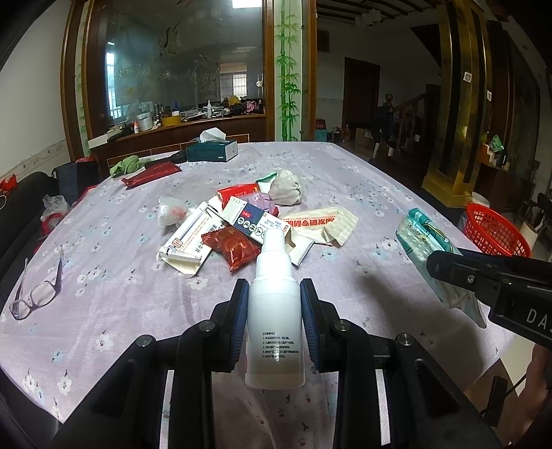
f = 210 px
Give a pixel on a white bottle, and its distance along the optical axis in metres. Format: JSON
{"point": [275, 311], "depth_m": 0.10}
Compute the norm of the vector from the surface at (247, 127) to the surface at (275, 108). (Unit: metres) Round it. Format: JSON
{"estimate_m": 0.26}
